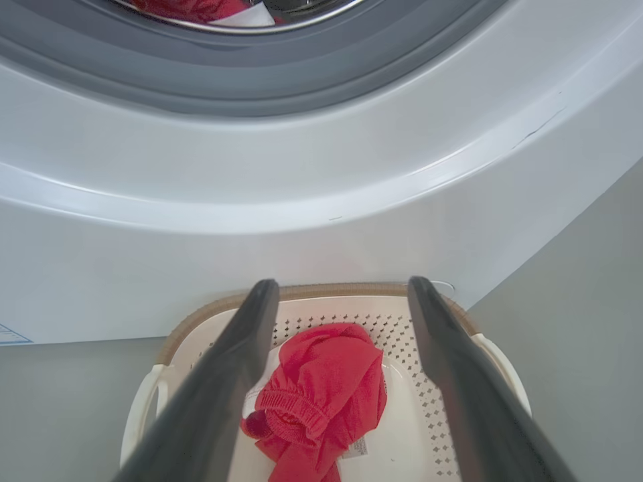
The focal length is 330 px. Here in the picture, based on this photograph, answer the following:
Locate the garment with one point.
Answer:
[322,388]

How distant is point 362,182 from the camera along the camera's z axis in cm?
23.1

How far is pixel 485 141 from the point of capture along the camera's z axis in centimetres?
20.0

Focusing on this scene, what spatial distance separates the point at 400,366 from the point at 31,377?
1.307 ft

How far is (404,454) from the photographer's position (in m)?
0.349

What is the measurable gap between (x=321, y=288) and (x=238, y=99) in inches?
7.02

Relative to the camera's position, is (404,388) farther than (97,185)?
Yes

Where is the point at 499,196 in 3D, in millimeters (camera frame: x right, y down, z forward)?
(125, -31, 223)

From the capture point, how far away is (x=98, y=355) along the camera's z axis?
35.5 centimetres

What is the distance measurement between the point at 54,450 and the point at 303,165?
1.163 ft

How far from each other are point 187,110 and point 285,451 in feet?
0.998

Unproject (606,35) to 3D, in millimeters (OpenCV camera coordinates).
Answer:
(139, -101, 149)

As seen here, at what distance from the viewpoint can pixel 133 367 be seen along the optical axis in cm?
35.2

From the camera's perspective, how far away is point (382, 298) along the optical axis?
0.324 meters

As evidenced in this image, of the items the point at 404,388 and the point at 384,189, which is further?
the point at 404,388

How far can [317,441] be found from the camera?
0.956 ft

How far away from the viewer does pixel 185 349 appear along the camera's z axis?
244 mm
